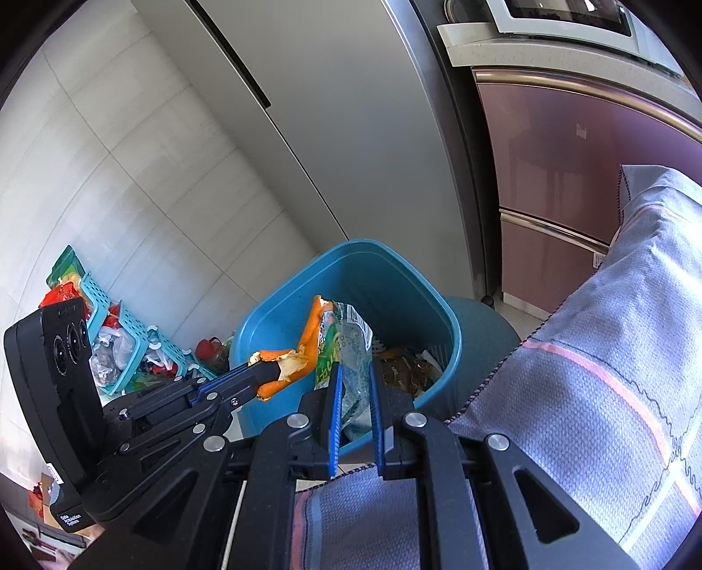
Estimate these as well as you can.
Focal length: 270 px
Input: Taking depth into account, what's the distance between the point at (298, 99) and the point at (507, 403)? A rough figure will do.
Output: Approximately 68 centimeters
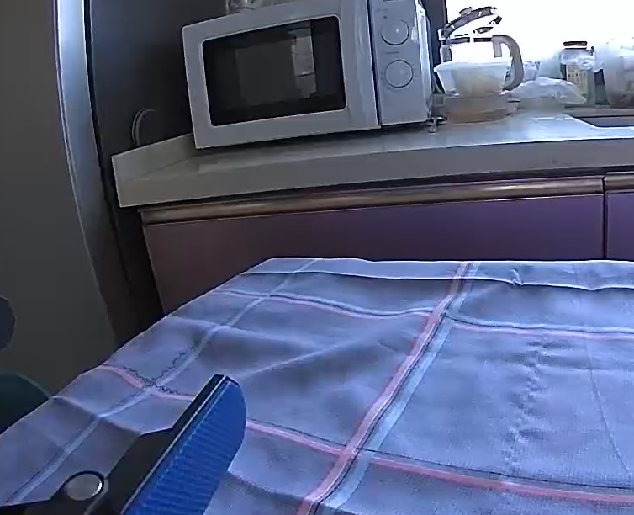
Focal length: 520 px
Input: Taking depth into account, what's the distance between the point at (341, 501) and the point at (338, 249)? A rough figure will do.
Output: Approximately 54 centimeters
